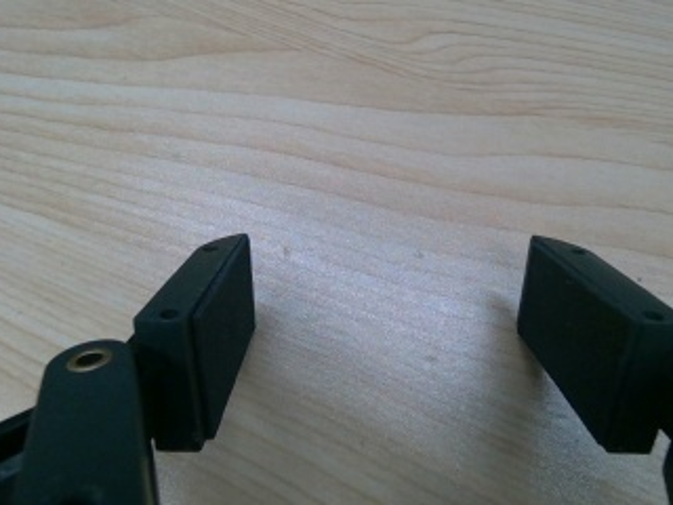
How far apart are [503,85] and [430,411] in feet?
0.338

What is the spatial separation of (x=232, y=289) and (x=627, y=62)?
0.149m

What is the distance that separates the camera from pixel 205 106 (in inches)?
5.51

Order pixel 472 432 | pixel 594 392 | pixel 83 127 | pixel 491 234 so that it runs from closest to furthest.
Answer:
pixel 594 392, pixel 472 432, pixel 491 234, pixel 83 127

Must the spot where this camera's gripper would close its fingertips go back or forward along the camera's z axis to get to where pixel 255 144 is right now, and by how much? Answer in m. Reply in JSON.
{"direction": "forward", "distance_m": 0.020}

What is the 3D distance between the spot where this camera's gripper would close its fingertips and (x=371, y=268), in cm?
0.5

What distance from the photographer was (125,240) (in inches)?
4.66

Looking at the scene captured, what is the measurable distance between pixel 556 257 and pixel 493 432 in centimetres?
4.0

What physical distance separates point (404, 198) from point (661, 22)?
0.121 meters

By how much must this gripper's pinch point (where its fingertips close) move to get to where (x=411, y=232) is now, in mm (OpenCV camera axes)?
(7, -12, 6)

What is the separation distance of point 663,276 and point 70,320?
5.67 inches

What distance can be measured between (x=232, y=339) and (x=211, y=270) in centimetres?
1.3

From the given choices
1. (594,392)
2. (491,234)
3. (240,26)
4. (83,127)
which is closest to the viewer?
(594,392)

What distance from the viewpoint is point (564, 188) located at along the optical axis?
123mm

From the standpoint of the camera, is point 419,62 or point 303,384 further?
point 419,62

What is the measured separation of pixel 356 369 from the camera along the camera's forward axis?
10.2cm

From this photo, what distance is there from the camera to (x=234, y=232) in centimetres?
11.9

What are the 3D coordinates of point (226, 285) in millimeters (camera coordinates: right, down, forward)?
(-18, 5, 77)

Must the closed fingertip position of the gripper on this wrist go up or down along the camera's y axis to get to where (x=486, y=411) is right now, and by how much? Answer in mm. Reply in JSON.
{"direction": "down", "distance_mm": 28}

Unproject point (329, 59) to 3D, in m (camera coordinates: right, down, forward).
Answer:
(-0.002, -0.063, 0.149)

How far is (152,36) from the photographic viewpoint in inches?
6.14

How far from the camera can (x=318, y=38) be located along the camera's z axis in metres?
0.154

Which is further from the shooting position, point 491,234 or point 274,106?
point 274,106

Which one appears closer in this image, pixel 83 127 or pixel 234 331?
pixel 234 331

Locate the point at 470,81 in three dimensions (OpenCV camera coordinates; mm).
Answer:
(42, -54, 143)

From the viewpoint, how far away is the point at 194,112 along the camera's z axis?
139mm

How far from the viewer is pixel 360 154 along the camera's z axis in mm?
130
